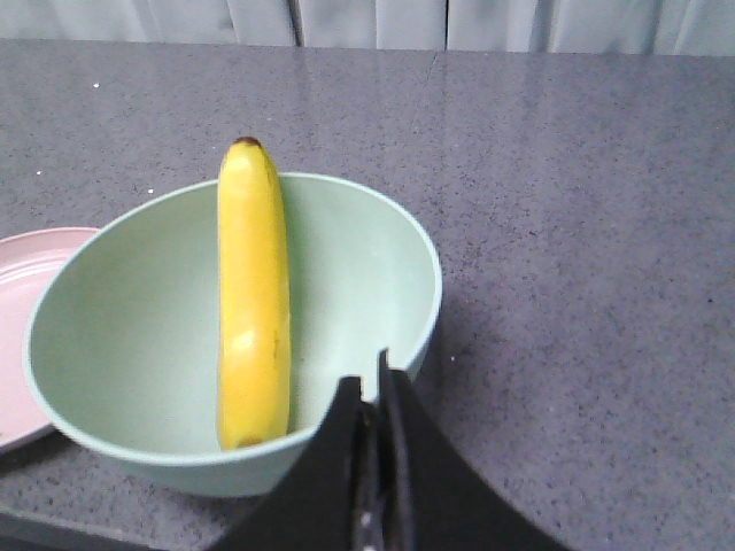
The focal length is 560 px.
the spot at pixel (x=498, y=260) depth estimate - 42 centimeters
the spot at pixel (x=540, y=452) depth estimate - 31 centimeters
distance from camera to the spot at pixel (x=74, y=258) - 31 centimeters
nearest to cam (the spot at pixel (x=688, y=55)|the spot at pixel (x=578, y=164)) - the spot at pixel (x=578, y=164)
the spot at pixel (x=347, y=116) z distance from camera - 61 centimeters
est. distance the spot at pixel (x=347, y=116) to the spot at pixel (x=578, y=164) - 24 centimeters
Euclidean the spot at pixel (x=540, y=452)–the spot at pixel (x=498, y=260) - 16 centimeters
